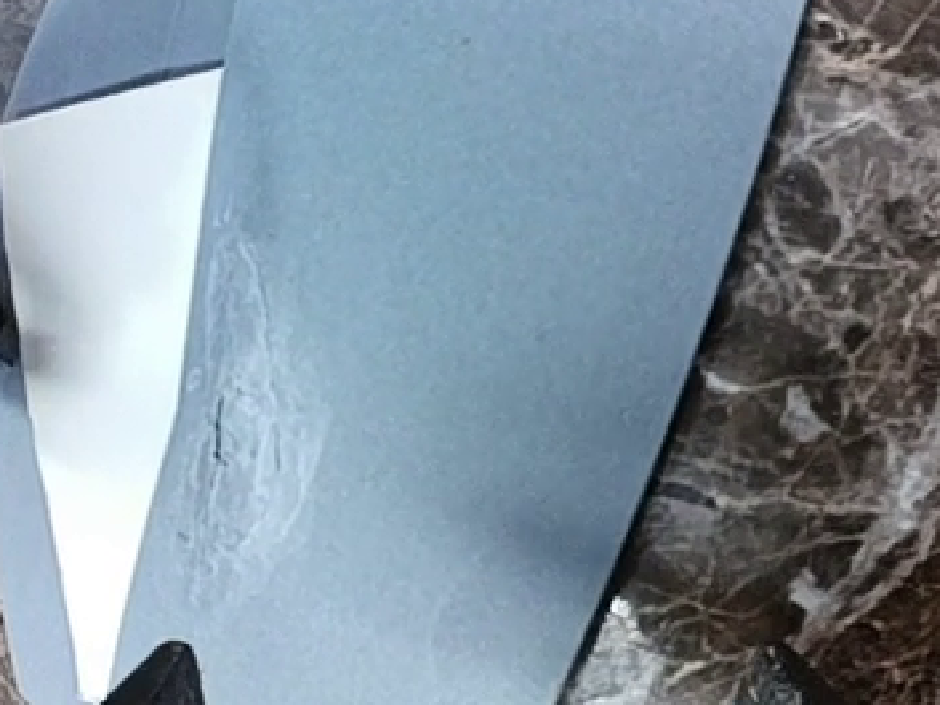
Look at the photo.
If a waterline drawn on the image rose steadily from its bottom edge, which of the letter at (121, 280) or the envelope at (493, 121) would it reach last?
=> The envelope
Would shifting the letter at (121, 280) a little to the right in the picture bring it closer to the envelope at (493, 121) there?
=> Yes
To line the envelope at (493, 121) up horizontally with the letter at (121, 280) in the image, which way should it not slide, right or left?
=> Right
